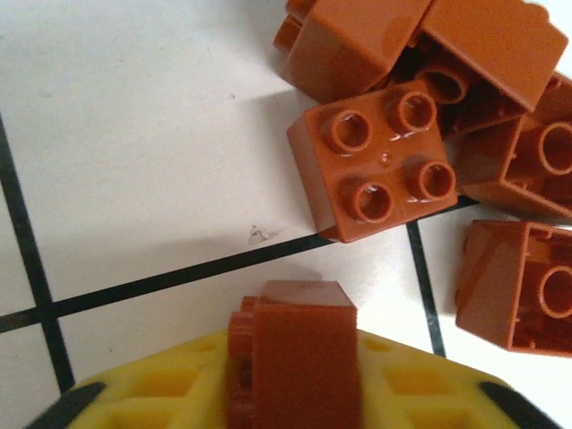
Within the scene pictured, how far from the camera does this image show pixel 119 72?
8.8cm

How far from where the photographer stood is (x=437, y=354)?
0.349 ft

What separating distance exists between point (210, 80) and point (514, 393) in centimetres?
9.4

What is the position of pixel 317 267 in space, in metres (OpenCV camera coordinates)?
(0.009, 0.015, 0.098)

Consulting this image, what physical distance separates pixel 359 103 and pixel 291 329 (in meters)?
0.05

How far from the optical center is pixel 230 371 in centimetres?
7.4

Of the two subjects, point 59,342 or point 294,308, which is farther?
point 59,342

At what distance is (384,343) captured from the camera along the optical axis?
0.262 ft

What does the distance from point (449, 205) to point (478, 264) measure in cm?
2.8

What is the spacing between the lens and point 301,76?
9.0cm

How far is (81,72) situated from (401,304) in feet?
0.35

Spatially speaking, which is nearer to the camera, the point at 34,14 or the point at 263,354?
the point at 263,354

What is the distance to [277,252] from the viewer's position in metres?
0.10

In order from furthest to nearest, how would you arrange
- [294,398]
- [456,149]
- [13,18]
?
1. [456,149]
2. [13,18]
3. [294,398]

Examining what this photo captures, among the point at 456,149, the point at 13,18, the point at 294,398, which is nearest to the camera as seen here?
the point at 294,398

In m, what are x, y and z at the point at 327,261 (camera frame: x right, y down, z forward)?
(0.012, 0.013, 0.099)

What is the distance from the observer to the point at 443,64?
80 mm

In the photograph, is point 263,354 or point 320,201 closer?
point 263,354

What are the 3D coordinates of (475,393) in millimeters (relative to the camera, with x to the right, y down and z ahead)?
(32, 31, 60)

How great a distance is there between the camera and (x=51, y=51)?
0.09 meters

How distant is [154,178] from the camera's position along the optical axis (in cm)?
9.0

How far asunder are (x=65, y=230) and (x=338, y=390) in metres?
0.07

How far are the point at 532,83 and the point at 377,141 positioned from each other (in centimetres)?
3.4
